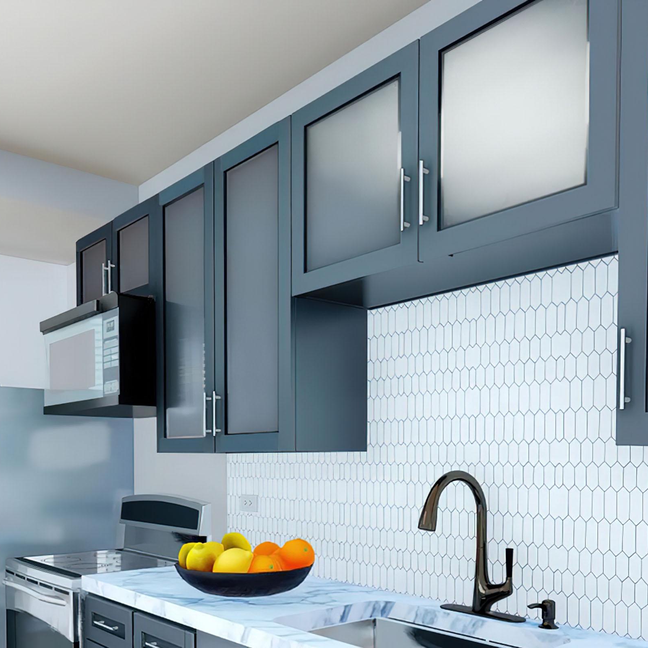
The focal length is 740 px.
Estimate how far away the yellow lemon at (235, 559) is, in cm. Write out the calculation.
Edge pixels: (215, 560), (251, 561)
Real size ~ 10.1 cm
Size in pixels = sqrt((251 - 215)**2 + (561 - 560)**2) = 36 px
Depth = focal length * real size / size in pixels = 740 * 10.1 / 36 = 207.6 cm
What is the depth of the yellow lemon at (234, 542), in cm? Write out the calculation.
Edge pixels: (220, 542), (250, 543)
Real size ~ 9.0 cm
Size in pixels = sqrt((250 - 220)**2 + (543 - 542)**2) = 30 px
Depth = focal length * real size / size in pixels = 740 * 9.0 / 30 = 222.0 cm
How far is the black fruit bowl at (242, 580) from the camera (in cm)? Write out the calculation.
Edge pixels: (178, 573), (308, 575)
Real size ~ 35.8 cm
Size in pixels = sqrt((308 - 178)**2 + (575 - 573)**2) = 130 px
Depth = focal length * real size / size in pixels = 740 * 35.8 / 130 = 203.8 cm
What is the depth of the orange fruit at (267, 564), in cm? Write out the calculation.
Edge pixels: (249, 565), (282, 565)
Real size ~ 9.0 cm
Size in pixels = 282 - 249 = 33 px
Depth = focal length * real size / size in pixels = 740 * 9.0 / 33 = 201.8 cm
